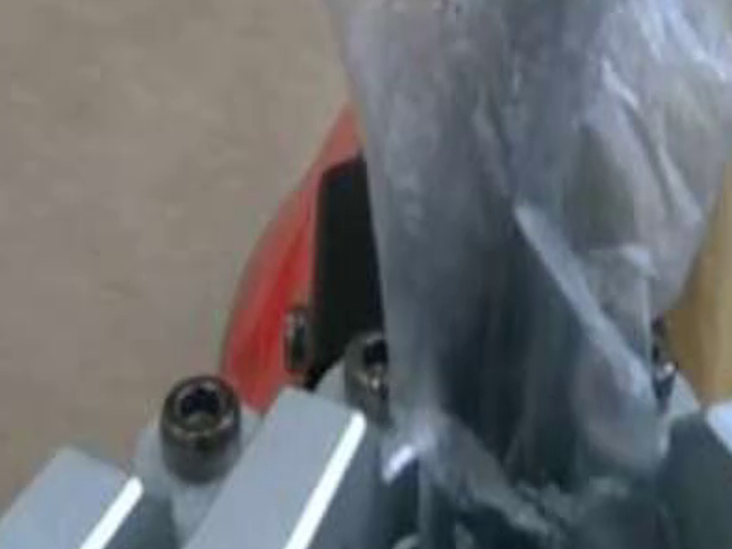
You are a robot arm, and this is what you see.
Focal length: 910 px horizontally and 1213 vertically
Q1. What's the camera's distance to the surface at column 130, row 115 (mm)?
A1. 473 millimetres.

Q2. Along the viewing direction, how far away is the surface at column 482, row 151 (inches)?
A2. It's 3.7 inches away.

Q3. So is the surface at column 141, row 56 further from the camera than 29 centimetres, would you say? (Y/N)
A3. Y.

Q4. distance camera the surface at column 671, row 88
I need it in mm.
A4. Around 91 millimetres.

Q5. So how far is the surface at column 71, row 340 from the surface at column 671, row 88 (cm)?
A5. Somewhere around 37.4 centimetres.

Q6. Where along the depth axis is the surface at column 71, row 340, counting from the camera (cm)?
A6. Approximately 42.4 centimetres.

